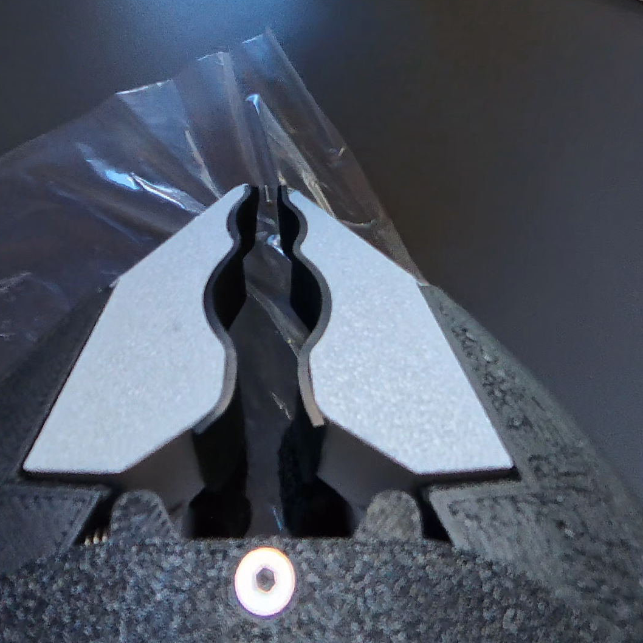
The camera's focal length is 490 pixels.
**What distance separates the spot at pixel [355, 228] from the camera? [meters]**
0.158 meters

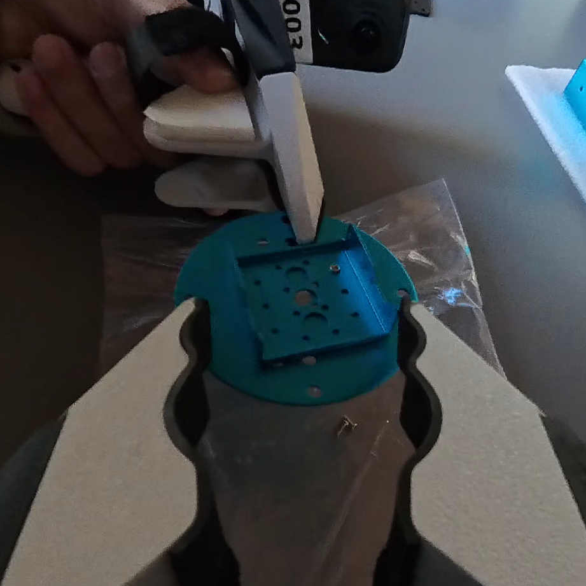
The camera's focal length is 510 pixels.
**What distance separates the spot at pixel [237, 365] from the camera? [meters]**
0.151 meters

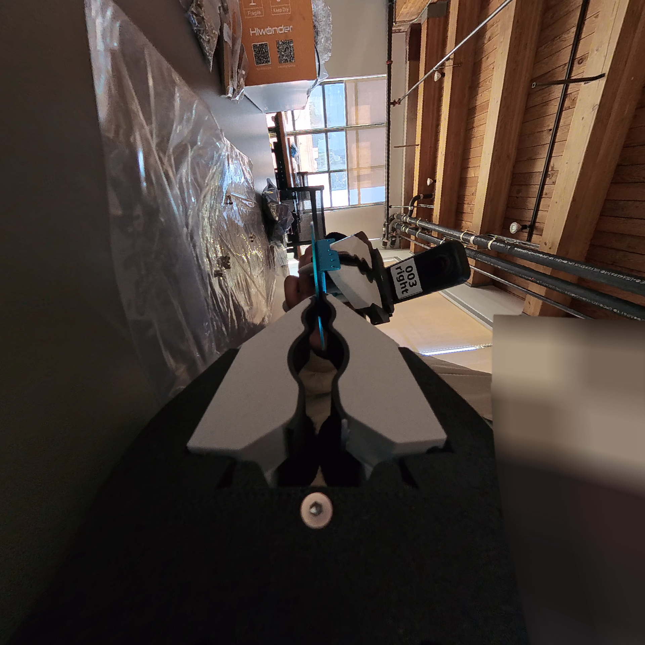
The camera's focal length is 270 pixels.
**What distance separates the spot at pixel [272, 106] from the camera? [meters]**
0.476 meters

